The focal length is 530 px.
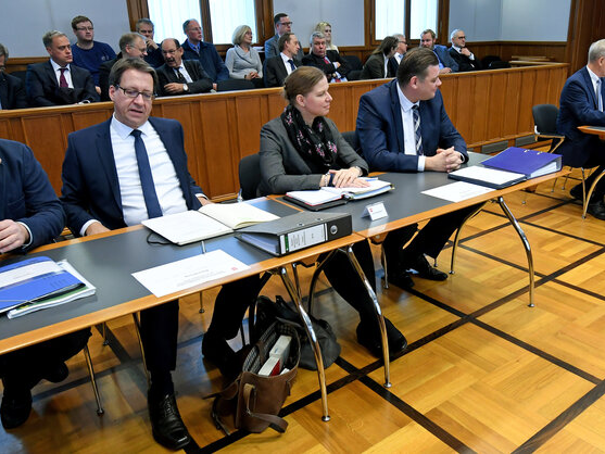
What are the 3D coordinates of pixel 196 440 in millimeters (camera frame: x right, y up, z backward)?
(-390, -783, -1933)

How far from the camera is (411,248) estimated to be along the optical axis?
9.90 feet

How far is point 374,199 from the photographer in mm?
2212

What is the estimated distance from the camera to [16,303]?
1.36 metres

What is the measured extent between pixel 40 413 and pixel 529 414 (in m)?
1.90

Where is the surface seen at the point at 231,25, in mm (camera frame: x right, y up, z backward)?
(-977, 2791, -7301)

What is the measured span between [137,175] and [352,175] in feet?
3.05

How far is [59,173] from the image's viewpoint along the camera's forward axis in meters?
3.88

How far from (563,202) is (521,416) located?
9.91 ft

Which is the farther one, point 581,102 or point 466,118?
point 466,118

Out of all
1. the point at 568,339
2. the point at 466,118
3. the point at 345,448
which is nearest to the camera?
the point at 345,448

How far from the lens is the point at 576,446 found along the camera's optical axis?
182cm

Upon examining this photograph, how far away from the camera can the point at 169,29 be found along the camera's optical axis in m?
6.84

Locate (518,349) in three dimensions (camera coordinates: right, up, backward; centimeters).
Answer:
(99, -56, -241)

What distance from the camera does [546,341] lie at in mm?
2464

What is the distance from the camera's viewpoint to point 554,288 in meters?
2.98

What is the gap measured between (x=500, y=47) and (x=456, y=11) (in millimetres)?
1186

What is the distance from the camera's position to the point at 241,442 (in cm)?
191

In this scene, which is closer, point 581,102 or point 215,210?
point 215,210

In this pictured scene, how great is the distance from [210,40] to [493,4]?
19.2 feet

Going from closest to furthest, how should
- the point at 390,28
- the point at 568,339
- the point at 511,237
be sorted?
the point at 568,339 < the point at 511,237 < the point at 390,28

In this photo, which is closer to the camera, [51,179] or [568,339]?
[568,339]

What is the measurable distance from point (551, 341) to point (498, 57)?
8.51 metres
